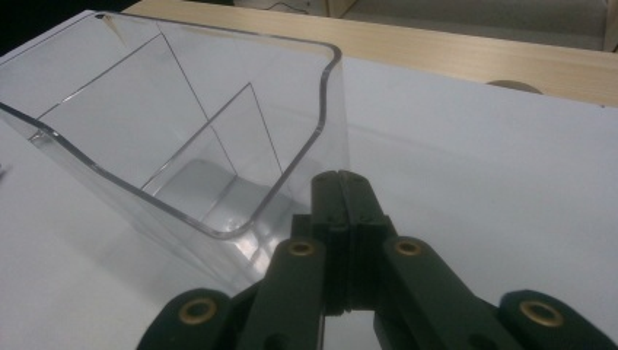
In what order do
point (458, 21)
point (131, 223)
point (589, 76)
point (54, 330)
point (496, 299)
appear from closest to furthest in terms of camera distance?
point (496, 299) → point (54, 330) → point (131, 223) → point (589, 76) → point (458, 21)

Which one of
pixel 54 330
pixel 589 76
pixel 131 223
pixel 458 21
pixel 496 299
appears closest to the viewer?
pixel 496 299

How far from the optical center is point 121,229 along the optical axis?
0.633 feet

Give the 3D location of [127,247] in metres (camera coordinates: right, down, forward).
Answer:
(-0.106, 0.042, 0.184)

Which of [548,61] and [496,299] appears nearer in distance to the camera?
[496,299]

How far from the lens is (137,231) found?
0.19m

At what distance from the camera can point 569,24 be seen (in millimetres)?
1420

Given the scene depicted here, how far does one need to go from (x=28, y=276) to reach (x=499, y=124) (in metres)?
0.30

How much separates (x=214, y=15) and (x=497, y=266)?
0.43 m

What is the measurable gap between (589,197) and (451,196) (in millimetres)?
66

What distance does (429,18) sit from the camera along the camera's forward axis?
161.8cm

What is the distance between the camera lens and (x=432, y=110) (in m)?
0.21

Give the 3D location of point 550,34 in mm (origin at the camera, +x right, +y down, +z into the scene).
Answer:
(1070, -623, 1391)

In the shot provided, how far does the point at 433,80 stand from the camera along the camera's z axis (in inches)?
9.25

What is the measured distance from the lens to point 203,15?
429 millimetres

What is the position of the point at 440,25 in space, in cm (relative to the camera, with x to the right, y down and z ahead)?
(65.4, -73.9, 155.6)

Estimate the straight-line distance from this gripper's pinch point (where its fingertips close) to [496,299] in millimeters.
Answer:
89

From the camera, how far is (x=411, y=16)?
165.0 centimetres

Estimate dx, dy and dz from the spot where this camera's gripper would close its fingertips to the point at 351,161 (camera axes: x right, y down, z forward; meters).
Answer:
(0.018, -0.015, 0.086)

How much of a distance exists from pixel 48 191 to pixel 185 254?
14.7 cm

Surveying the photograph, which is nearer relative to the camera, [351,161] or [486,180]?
[486,180]

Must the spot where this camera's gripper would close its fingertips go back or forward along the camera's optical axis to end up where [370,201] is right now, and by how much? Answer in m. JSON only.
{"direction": "back", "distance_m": 0.027}

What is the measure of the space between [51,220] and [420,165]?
23.9 centimetres

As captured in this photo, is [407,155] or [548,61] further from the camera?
[548,61]

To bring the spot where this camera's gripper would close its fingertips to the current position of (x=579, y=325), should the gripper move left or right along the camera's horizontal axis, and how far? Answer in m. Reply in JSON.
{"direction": "right", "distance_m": 0.035}

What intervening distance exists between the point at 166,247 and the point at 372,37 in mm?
277

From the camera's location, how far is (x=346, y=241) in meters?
0.08
